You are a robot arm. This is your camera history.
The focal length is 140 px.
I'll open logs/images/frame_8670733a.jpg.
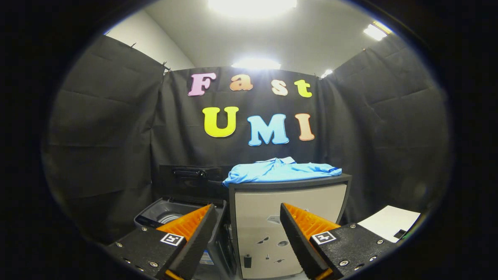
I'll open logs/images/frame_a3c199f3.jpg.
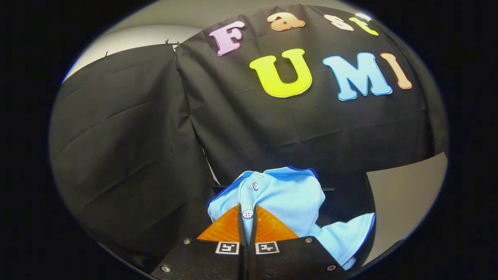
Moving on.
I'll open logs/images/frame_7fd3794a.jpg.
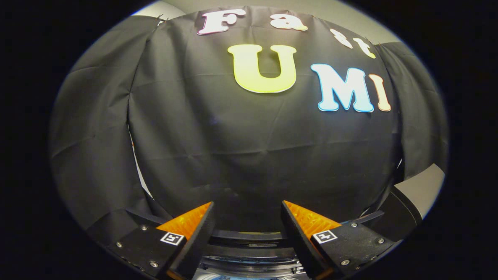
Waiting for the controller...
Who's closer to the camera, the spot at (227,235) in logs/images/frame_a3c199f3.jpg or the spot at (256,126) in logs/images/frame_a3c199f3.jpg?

I'd say the spot at (227,235) in logs/images/frame_a3c199f3.jpg.

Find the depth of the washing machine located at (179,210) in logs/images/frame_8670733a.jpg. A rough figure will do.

Its depth is about 54 cm.

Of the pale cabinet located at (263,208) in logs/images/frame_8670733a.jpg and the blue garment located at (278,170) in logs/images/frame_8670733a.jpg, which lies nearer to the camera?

Going with the pale cabinet.

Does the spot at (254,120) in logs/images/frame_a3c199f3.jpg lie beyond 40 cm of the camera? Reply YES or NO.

YES

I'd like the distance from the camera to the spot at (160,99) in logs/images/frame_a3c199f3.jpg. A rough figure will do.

69 cm, roughly.

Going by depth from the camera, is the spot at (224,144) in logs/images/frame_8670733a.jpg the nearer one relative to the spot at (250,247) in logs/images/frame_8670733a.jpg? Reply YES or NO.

NO

